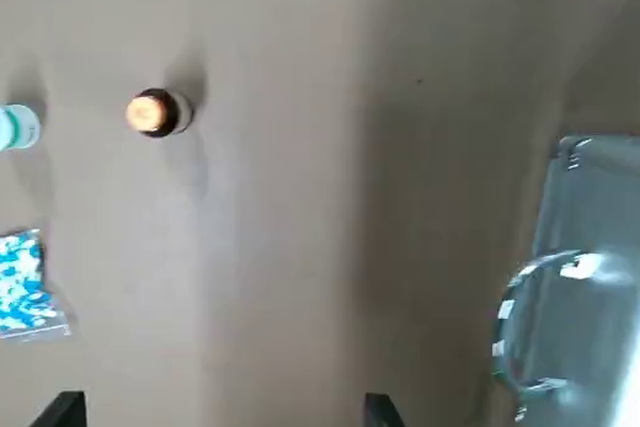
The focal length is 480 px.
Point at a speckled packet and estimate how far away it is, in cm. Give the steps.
Pixel: (27, 314)
Edge pixels: (3, 236), (36, 340)
Size in the image = sqrt((36 - 3)^2 + (340 - 236)^2) = 109 px
Real size: about 13.5 cm
Distance from the camera = focal length * real size / size in the image = 480 * 13.5 / 109 = 59.4 cm
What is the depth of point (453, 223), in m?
0.503
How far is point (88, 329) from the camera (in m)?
0.577
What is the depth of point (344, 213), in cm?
51.2
